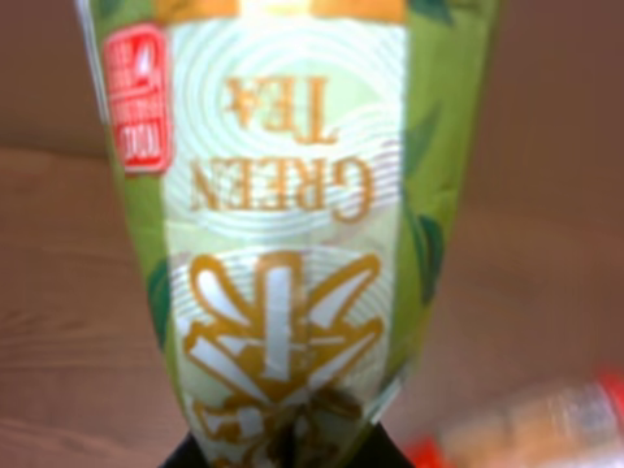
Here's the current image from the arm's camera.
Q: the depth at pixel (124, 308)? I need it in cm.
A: Pixel (124, 308) sits about 51.5 centimeters away.
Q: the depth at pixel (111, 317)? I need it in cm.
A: Pixel (111, 317) sits about 50.8 centimeters away.
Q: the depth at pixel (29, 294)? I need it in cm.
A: Pixel (29, 294) sits about 51.7 centimeters away.
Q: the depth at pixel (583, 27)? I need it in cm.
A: Pixel (583, 27) sits about 38.5 centimeters away.
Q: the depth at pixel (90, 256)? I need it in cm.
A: Pixel (90, 256) sits about 54.8 centimeters away.
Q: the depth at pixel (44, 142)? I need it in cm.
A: Pixel (44, 142) sits about 64.0 centimeters away.
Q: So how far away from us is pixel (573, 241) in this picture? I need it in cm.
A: That's 59.7 centimeters.
